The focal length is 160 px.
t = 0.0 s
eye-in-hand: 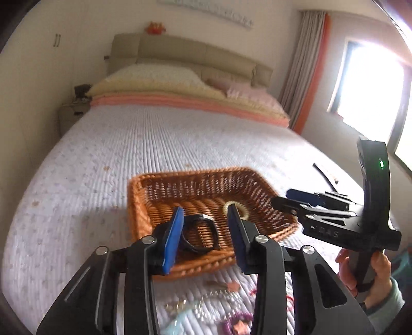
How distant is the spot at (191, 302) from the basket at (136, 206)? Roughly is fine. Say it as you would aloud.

Six inches.

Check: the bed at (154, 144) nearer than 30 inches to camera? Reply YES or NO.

YES.

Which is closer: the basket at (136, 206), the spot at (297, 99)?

The basket at (136, 206).

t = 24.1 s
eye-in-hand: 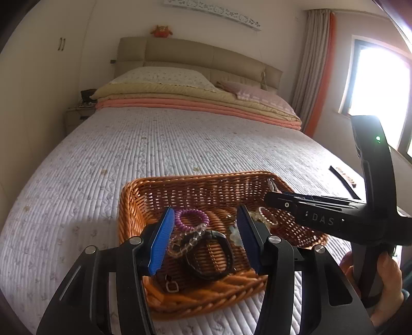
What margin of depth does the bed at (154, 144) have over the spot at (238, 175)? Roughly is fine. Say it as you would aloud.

Seven inches.

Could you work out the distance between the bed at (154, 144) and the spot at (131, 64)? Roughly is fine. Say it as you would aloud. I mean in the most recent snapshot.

Fifty inches.

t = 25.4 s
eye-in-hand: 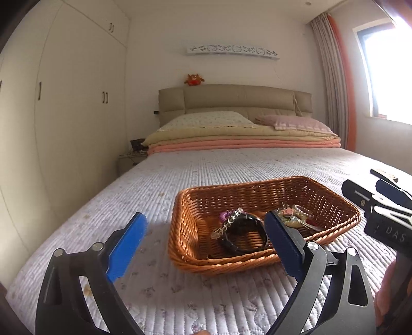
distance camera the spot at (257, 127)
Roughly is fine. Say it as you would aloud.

Forty-four inches.

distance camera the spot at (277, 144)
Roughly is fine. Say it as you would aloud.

Forty-four inches.

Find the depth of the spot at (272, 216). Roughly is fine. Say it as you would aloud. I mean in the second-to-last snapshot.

Ten inches.

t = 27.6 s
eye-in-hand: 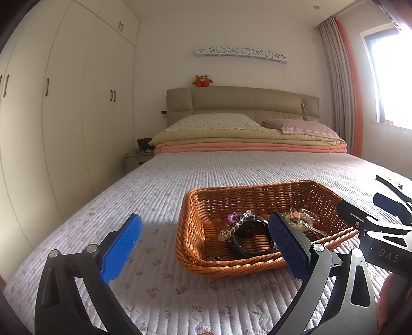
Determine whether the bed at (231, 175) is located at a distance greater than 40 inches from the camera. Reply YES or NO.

NO.

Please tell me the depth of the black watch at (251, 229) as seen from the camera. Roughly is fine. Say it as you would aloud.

Eight inches.

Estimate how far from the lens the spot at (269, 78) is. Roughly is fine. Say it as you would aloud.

Sixty-three inches.

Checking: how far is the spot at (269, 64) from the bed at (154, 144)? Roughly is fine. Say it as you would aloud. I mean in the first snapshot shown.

Eighty-two inches.

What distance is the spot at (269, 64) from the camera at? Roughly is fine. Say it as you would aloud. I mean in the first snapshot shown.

Sixty-six inches.

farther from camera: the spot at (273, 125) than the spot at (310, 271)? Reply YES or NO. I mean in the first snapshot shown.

YES.

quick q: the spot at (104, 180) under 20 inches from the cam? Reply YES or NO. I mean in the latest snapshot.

NO.

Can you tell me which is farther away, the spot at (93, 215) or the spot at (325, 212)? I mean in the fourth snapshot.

The spot at (93, 215).

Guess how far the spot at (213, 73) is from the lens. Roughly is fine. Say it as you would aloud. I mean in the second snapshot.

Fifty-five inches.

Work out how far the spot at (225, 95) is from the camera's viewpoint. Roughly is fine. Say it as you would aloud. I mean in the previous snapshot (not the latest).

Sixty-two inches.

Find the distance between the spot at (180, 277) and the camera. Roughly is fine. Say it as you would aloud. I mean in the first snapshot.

Six inches.

